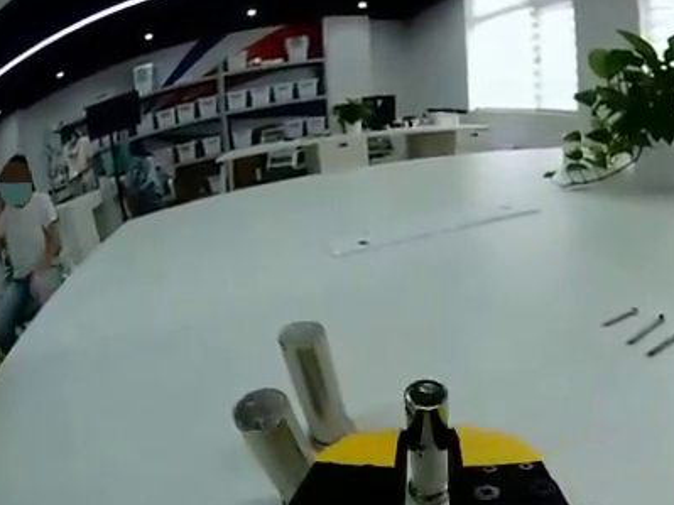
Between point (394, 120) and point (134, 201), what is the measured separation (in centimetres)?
309.4

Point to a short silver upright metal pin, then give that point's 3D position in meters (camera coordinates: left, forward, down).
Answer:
(426, 436), at (-0.027, 0.102, 0.059)

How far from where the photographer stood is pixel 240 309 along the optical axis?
0.309 meters

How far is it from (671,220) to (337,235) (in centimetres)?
49.9

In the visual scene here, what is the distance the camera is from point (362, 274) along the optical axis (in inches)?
13.21

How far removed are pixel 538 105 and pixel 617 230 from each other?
3.319 metres

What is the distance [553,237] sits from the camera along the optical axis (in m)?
0.354

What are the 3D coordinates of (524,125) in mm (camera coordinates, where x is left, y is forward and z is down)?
(-1813, 3075, -1316)

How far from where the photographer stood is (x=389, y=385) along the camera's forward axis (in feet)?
0.632

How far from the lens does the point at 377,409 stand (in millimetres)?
177

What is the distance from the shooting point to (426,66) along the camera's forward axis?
16.059ft

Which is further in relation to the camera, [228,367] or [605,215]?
[605,215]

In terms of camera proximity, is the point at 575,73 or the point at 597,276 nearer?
the point at 597,276

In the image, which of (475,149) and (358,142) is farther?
(475,149)

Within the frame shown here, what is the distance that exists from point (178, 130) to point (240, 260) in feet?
17.022

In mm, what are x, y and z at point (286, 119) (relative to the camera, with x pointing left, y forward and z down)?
(823, 5075, -1971)

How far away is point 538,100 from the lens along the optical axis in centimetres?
287.0

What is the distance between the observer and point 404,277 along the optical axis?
0.316 metres
